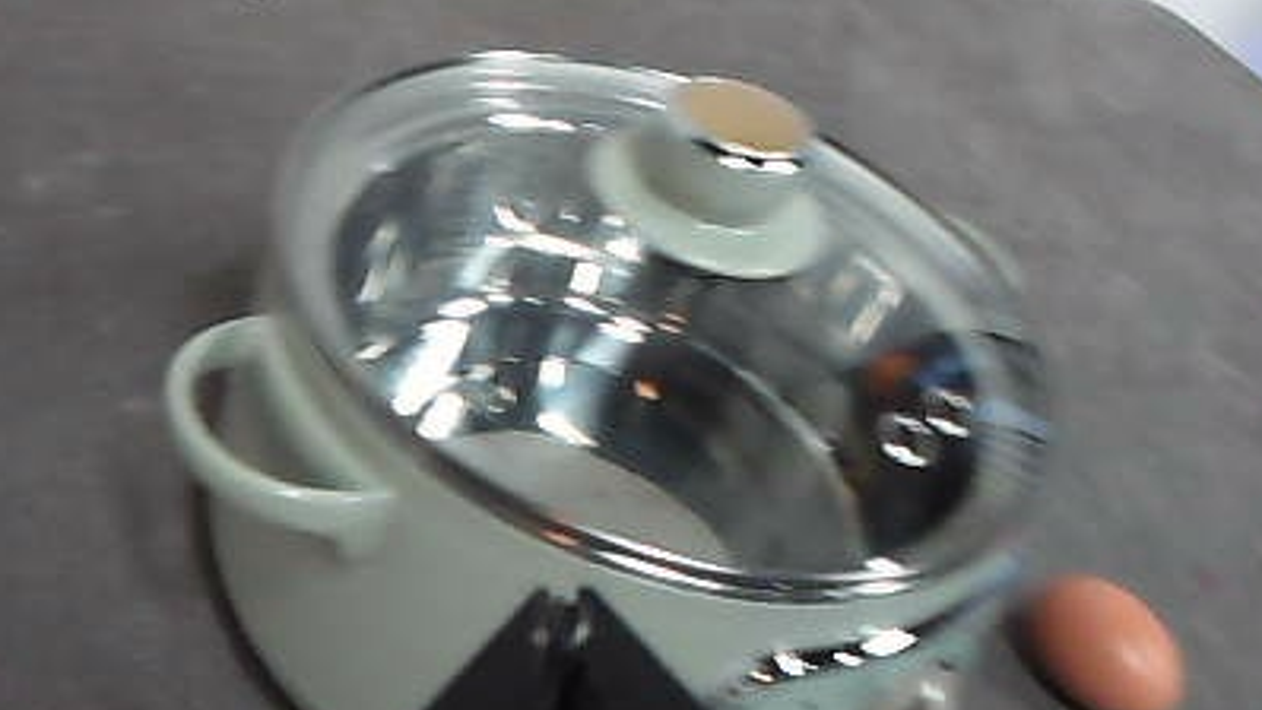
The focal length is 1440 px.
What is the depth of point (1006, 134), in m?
0.871
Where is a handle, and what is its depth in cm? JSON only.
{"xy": [353, 518], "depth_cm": 35.1}
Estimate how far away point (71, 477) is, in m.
0.488
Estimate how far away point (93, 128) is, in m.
0.639
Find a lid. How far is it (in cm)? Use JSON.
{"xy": [734, 407], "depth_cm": 52.1}
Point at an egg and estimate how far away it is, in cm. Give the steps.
Location: (1098, 645)
Opposite edges: (1070, 696), (1143, 604)
Size in the image = √((1143 - 1070)² + (696 - 604)²) = 117 px
Physical size ≈ 4.3 cm
Distance = focal length · physical size / size in the image = 1440 · 4.3 / 117 = 52.9 cm
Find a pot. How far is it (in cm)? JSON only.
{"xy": [607, 331], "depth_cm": 51.8}
